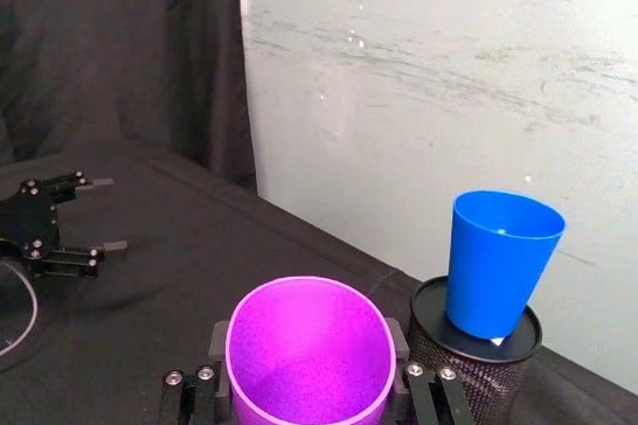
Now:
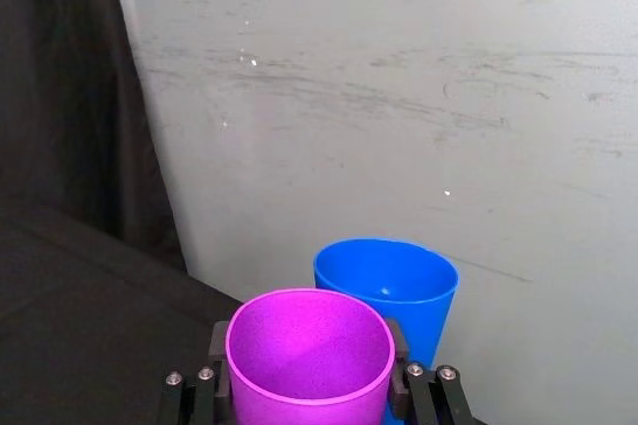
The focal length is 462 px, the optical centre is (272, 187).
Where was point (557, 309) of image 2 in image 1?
[616, 292]
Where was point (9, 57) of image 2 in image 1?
[147, 17]
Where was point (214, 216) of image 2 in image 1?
[295, 180]
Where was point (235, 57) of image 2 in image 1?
[344, 37]
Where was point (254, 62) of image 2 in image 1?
[361, 43]
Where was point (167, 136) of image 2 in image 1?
[262, 102]
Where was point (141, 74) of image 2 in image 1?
[247, 43]
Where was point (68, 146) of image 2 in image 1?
[180, 100]
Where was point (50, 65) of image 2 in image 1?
[178, 27]
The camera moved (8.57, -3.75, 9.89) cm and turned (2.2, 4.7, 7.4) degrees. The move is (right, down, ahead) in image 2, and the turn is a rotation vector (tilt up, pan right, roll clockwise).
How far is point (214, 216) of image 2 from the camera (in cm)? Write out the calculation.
Match in image 1: (295, 180)
Lens distortion: small
With the camera's turn undone = (295, 180) rotated by (-2.2, -4.7, -7.4) degrees = (257, 197)
Shift in x = 257 - 214 = 43 px
Pixels from centre = 257 - 272 = -15 px
Depth = (focal length * move right - pixels from centre * move ahead) / shift = (462 * 8.57 - (-15) * 9.89) / 43 = (3959.34 - (-148.35)) / 43 = 4107.69 / 43 = 95.5 cm
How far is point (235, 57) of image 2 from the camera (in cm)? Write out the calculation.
Match in image 1: (344, 37)
Lens distortion: small
With the camera's turn undone = (344, 37) rotated by (-2.2, -4.7, -7.4) degrees = (287, 52)
Shift in x = 287 - 235 = 52 px
Pixels from centre = 287 - 272 = 15 px
Depth = (focal length * move right - pixels from centre * move ahead) / shift = (462 * 8.57 - 15 * 9.89) / 52 = (3959.34 - 148.35) / 52 = 3810.99 / 52 = 73.3 cm
